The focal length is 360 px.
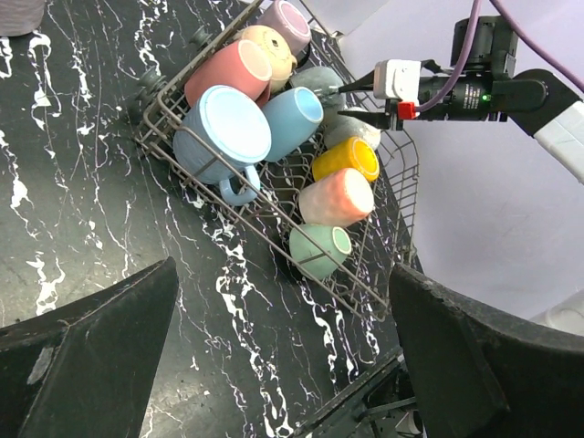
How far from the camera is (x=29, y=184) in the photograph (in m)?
0.340

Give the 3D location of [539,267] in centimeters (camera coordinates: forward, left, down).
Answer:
(68.7, -49.4, 9.0)

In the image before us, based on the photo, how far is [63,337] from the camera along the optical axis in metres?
0.074

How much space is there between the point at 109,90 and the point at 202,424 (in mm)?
398

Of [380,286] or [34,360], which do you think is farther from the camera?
[380,286]

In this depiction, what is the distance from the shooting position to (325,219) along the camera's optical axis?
0.544m

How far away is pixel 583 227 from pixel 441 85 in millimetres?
427

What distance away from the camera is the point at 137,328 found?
110mm

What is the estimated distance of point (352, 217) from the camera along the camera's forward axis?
0.533 m

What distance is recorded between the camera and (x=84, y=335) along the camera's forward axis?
81mm

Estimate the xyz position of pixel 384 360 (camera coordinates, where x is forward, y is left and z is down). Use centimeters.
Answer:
(62.0, -17.3, 24.2)

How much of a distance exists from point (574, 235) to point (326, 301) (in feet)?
1.578

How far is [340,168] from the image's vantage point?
1.929 feet

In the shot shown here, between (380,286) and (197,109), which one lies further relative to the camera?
(380,286)

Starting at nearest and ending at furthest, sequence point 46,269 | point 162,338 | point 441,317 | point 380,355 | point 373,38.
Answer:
point 441,317
point 162,338
point 46,269
point 380,355
point 373,38

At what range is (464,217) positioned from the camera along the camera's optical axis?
773mm

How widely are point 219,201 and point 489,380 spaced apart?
39.0 centimetres

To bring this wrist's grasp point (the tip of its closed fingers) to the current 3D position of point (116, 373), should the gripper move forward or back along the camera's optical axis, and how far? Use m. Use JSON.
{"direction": "back", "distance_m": 0.053}

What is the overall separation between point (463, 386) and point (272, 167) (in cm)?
51.6

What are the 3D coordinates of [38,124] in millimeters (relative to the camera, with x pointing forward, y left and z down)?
(362, 252, -99)

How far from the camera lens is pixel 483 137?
0.735 m

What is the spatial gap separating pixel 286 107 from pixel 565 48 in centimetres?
54.0

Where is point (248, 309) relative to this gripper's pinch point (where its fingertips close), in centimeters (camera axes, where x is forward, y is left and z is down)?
(31.5, 4.6, 9.6)

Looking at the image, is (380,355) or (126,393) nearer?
(126,393)

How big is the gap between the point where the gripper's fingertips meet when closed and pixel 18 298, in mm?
282

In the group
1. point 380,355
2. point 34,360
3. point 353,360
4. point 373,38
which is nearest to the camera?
point 34,360

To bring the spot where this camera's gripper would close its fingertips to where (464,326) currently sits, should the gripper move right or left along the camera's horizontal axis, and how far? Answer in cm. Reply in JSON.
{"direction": "right", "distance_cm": 4.4}
